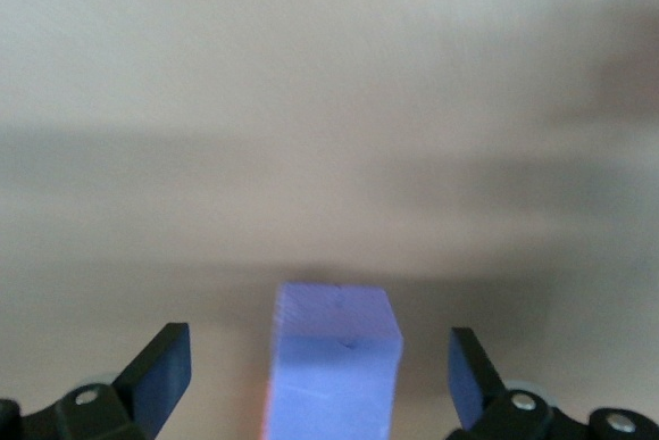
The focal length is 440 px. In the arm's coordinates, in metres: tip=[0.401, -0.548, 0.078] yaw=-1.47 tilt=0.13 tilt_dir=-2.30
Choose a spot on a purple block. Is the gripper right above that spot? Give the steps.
Purple block: pixel (330, 371)
Where the gripper would land: (316, 268)
Offset right in the picture ≈ 0.004 m
Offset up in the picture ≈ -0.024 m
Picture right, in the arm's axes = (cos(yaw), sin(yaw)) = (cos(-1.47), sin(-1.47)) = (0.101, -0.995)
Picture up, in the arm's axes = (-sin(yaw), cos(yaw)) = (0.995, 0.101)
Move = offset right × picture right + offset up × picture up = 0.004 × (0.101, -0.995) + (-0.024) × (0.995, 0.101) = (-0.023, -0.006) m
Target = tip + move = (0.401, -0.548) + (-0.023, -0.006) = (0.378, -0.554) m
Length of the move = √((-0.023)² + (-0.006)²) = 0.024 m
Lined up (within 0.02 m)? 0.024 ≥ 0.02, so no
